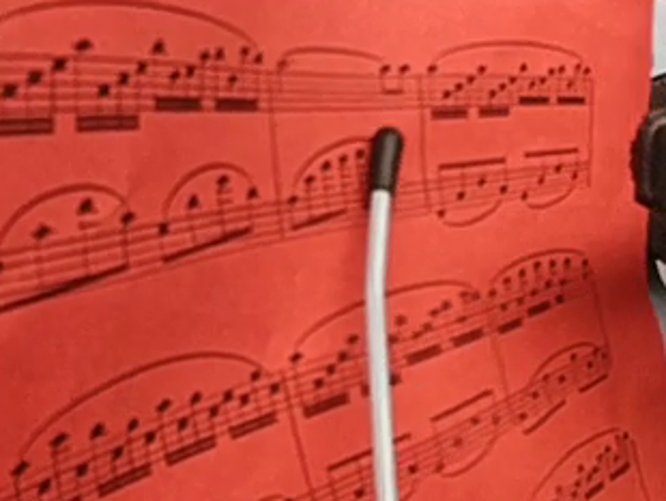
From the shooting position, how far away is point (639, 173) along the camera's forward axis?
0.12m

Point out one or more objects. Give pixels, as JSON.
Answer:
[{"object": "thin white rod", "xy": [383, 377]}]

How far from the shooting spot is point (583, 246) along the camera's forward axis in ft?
0.57

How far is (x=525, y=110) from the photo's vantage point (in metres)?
0.16

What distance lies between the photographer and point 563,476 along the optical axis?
16.4 centimetres

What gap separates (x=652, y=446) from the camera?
182 millimetres

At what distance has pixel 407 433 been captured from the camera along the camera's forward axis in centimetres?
14.6

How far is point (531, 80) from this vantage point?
16.0 cm

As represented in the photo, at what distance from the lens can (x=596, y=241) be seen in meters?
0.17
